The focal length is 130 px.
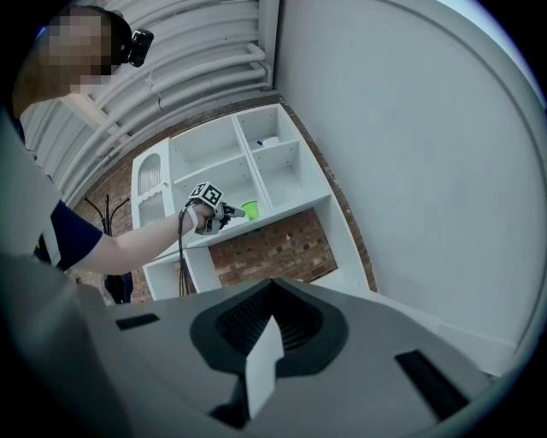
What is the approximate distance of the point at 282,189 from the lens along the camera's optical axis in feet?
2.663

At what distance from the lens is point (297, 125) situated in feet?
3.447

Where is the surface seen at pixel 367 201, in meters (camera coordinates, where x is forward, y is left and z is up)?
(0.748, -0.617, 0.100)

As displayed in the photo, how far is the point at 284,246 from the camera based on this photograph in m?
0.838

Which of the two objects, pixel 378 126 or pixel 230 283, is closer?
pixel 378 126

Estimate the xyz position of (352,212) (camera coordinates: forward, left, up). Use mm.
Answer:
(934, -622, 31)

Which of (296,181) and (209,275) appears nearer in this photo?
(209,275)

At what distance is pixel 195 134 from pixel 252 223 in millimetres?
668

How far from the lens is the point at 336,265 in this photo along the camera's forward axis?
2.765 ft

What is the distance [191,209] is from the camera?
0.335 metres

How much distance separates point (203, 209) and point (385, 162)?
0.838 metres

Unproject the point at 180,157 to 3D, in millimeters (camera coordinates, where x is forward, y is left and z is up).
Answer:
(694, 611, 384)

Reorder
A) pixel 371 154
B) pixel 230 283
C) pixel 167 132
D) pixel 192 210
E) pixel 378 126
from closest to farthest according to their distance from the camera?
pixel 192 210
pixel 378 126
pixel 371 154
pixel 230 283
pixel 167 132

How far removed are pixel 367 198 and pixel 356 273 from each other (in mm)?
480

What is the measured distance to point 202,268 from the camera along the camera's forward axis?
55.7 cm

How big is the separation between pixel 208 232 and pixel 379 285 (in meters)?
1.265

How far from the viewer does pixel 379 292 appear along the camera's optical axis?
818 mm

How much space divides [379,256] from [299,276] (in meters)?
0.607

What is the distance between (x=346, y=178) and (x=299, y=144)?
475mm

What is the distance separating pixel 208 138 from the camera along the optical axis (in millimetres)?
712

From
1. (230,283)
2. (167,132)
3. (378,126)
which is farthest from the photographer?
(167,132)

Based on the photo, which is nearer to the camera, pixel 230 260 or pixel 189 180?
pixel 189 180

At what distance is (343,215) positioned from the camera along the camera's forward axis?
554mm
